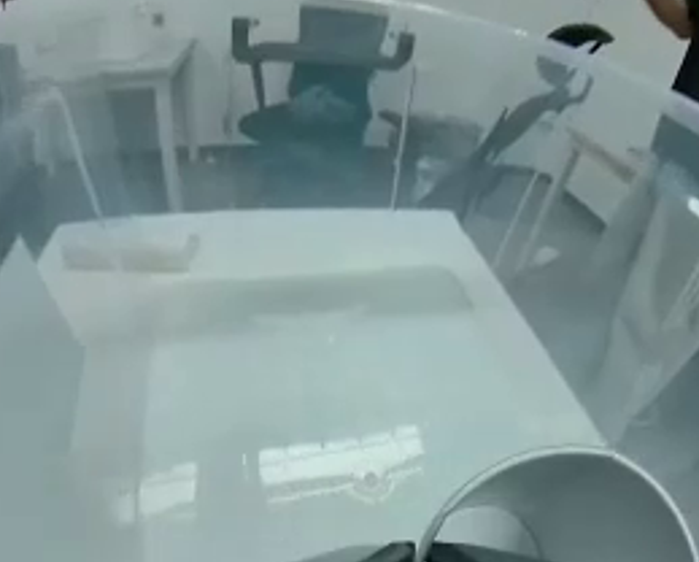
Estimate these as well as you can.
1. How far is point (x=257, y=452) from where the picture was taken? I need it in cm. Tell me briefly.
Along the camera's viewing axis, point (x=257, y=452) is 34.3 cm out.
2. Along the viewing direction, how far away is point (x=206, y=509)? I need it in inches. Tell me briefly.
Seen from the camera, point (x=206, y=509) lies at a depth of 12.0 in.
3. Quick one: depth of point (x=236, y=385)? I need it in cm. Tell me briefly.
From where the picture was taken, point (x=236, y=385) is about 38.9 cm away.
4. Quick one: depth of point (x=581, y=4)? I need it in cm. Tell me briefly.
The z-distance from the camera to point (x=581, y=4) is 219.7 cm.
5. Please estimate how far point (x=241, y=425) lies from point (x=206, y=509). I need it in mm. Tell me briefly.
The straight-line distance between point (x=241, y=425) and point (x=206, y=509) is 80 mm.
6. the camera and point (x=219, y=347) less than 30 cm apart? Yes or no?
No
